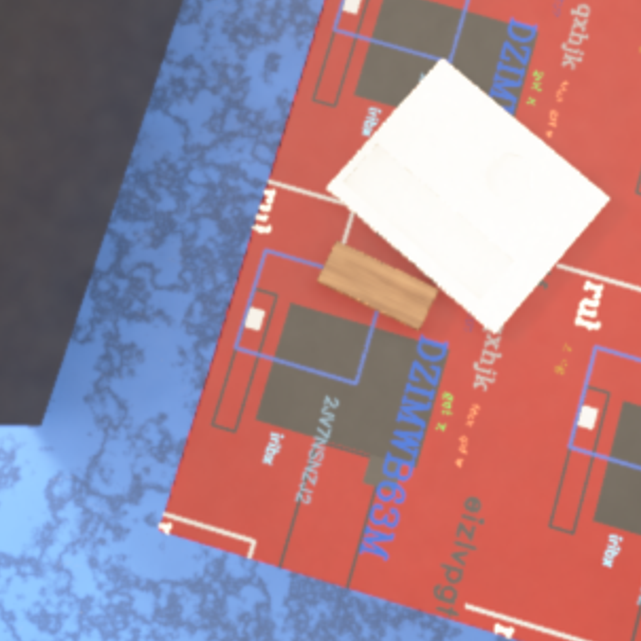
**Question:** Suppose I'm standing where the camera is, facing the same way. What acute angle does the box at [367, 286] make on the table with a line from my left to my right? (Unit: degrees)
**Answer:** approximately 26 deg

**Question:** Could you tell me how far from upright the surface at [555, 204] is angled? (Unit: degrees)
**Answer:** approximately 90 deg

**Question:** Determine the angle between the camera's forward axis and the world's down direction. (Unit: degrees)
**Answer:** approximately 5 deg

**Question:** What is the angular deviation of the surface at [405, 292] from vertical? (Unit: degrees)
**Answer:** approximately 90 deg

